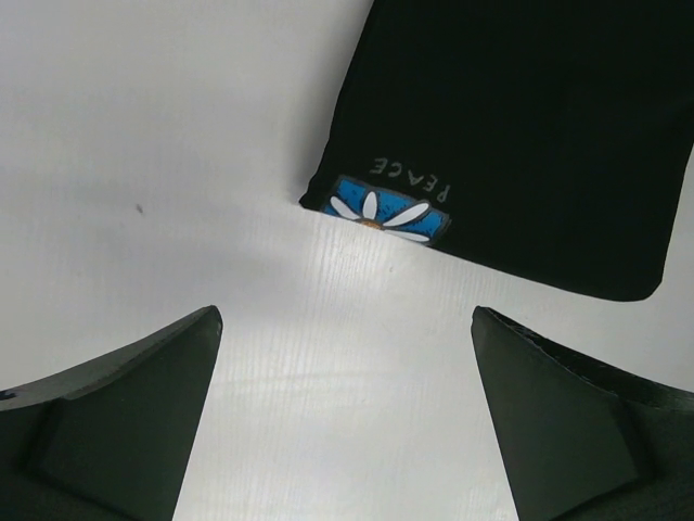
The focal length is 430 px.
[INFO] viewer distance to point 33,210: 231 mm
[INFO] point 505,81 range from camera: 256 mm
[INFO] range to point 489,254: 271 mm
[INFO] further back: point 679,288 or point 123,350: point 679,288
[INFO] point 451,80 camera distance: 248 mm
